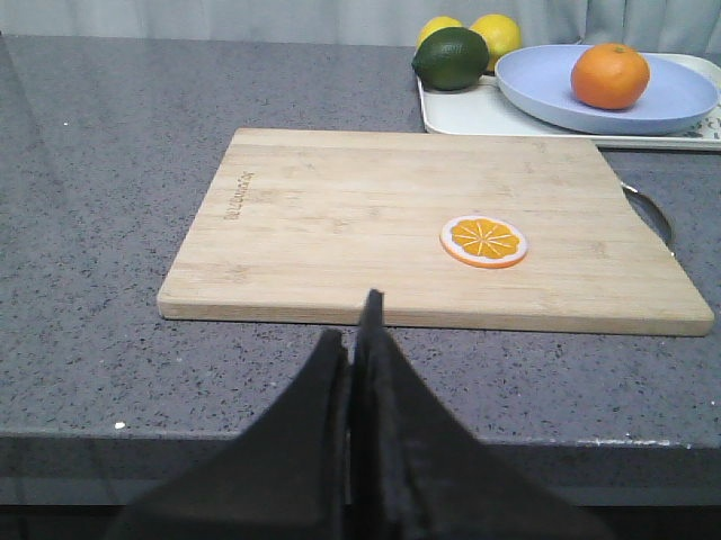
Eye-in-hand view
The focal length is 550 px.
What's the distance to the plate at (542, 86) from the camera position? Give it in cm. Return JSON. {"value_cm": 65.6}
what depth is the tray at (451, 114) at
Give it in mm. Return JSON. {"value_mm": 596}
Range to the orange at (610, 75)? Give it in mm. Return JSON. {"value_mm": 552}
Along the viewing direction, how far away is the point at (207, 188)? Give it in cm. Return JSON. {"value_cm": 46.3}
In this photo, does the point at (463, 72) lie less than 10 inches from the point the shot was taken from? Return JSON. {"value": false}
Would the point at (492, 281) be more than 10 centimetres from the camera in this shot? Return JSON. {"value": true}
